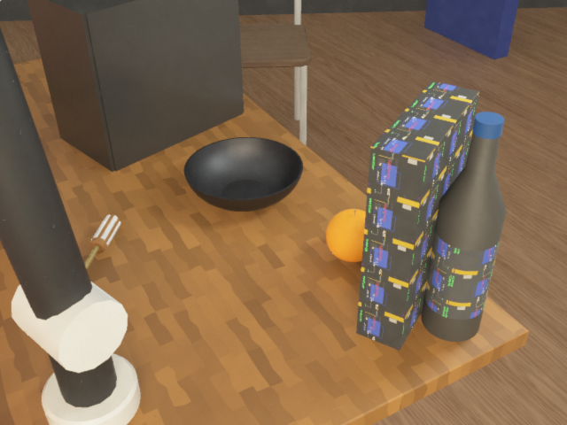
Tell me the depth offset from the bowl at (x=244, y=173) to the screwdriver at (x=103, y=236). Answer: -17 centimetres
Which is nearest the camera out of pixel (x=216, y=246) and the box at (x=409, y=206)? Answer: The box at (x=409, y=206)
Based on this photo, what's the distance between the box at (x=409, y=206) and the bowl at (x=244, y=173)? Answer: 51 centimetres
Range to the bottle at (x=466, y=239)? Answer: 74 centimetres
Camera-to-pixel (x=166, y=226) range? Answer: 104 centimetres
